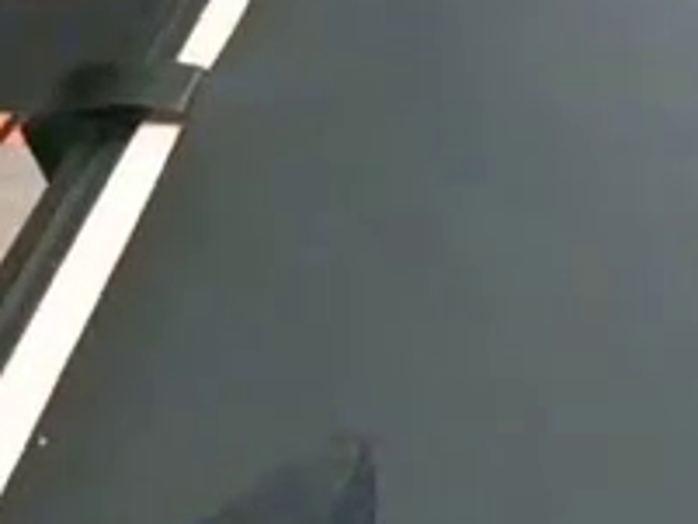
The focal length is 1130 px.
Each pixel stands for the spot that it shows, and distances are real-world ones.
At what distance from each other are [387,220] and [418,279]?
1.07 inches

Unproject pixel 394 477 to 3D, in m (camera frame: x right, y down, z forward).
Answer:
(0.011, 0.050, 0.262)

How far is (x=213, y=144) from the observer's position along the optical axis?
1.208 ft

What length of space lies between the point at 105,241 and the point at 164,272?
1.02 inches

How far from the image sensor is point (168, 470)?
0.28 m

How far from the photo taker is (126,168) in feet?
1.21

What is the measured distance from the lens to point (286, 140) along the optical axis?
0.36 meters

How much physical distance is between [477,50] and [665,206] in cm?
10.0

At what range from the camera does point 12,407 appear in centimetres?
30.2

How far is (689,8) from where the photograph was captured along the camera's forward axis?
373mm

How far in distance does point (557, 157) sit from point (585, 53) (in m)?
0.05

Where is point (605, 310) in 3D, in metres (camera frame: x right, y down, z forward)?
(0.066, 0.012, 0.284)

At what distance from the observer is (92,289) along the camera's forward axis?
32.9 cm

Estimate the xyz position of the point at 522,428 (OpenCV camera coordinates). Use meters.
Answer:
(0.042, 0.039, 0.264)

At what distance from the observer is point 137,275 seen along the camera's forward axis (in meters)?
0.33

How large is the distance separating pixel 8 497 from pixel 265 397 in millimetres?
65

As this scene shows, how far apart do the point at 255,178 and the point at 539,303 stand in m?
0.10

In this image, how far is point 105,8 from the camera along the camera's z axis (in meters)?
2.15
